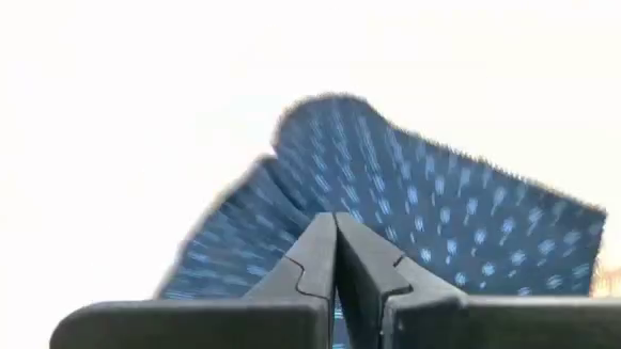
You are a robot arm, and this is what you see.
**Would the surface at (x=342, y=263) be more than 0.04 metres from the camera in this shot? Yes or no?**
Yes.

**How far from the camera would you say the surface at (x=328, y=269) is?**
0.071 metres.

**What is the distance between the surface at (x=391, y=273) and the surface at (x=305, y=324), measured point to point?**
0.037 metres.

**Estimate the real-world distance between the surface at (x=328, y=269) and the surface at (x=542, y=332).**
0.040 metres.

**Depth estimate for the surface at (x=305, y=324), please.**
0.035 metres.

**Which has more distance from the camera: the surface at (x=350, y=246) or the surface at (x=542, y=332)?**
The surface at (x=350, y=246).

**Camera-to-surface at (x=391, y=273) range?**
0.067 metres.

